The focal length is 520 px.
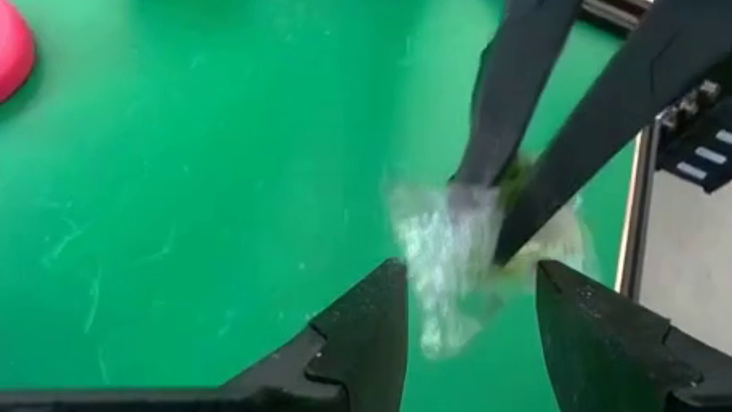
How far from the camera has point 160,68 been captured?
1.658 feet

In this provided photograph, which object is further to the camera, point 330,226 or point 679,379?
point 330,226

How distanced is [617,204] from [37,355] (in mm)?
512

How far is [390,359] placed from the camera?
0.08 metres

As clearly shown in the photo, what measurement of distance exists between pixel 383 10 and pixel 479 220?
54.1 cm

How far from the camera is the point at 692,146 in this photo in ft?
2.34

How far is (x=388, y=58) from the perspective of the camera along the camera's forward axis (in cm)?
55.0

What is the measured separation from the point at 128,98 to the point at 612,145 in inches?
18.98

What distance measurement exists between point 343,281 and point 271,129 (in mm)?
160

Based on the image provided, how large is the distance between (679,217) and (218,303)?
5.305 feet

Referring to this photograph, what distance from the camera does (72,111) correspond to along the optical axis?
0.47 meters

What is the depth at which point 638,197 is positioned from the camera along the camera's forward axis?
520 millimetres

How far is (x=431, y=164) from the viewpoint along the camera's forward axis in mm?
500

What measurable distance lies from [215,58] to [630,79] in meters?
0.49

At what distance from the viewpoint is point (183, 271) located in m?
0.42

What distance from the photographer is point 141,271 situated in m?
0.42

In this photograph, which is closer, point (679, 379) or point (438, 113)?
point (679, 379)

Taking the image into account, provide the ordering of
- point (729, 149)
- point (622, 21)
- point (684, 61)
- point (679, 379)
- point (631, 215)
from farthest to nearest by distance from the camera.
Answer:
point (729, 149)
point (622, 21)
point (631, 215)
point (684, 61)
point (679, 379)

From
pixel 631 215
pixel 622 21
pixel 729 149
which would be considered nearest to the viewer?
pixel 631 215

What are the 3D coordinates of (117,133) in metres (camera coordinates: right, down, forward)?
(-0.210, -0.062, 0.469)

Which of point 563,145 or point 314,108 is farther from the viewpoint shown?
point 314,108

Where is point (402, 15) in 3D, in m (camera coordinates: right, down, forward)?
(0.043, -0.217, 0.582)

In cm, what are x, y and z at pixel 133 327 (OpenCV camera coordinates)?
(-16.7, 8.8, 40.2)
